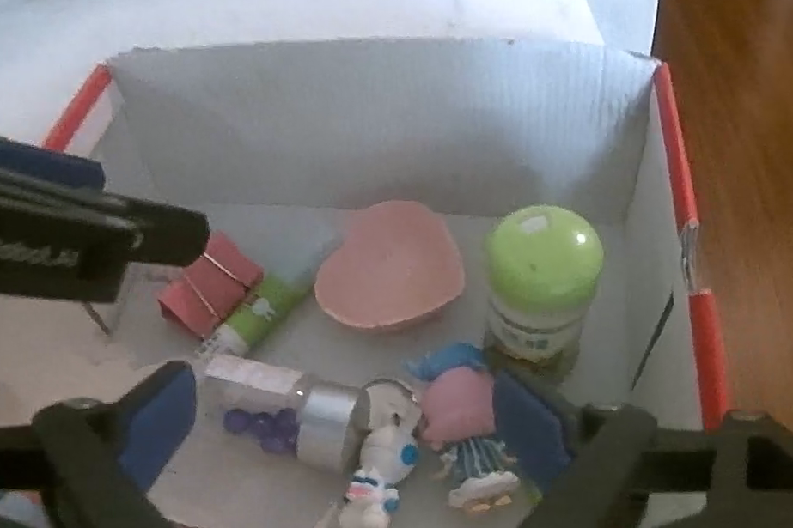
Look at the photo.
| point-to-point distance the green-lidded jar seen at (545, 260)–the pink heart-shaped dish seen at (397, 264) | 97 mm |
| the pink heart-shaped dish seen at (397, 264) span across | 72 mm |
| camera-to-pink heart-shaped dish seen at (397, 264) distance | 307 mm |
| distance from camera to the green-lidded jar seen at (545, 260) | 222 mm |
